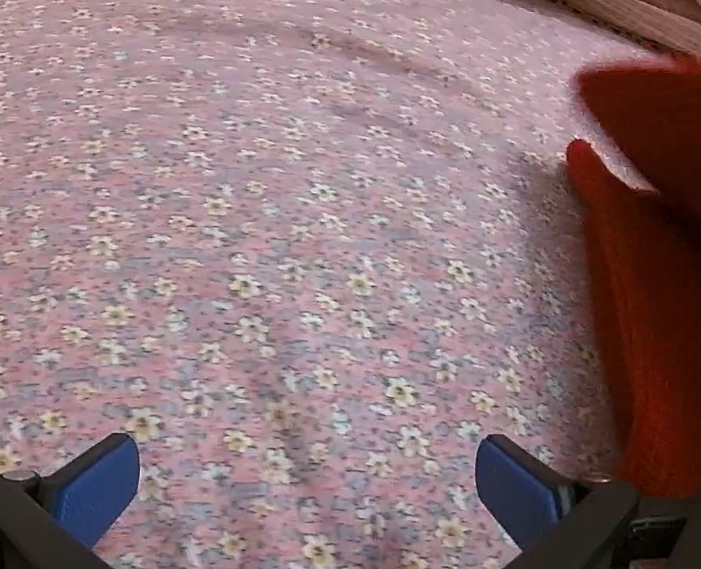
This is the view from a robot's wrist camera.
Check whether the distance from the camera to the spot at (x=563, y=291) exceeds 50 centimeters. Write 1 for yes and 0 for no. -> 0
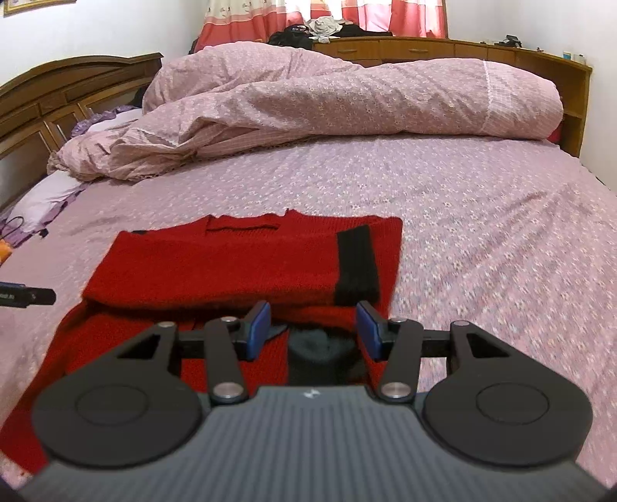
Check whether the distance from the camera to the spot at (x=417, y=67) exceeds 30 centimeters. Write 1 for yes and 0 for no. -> 1
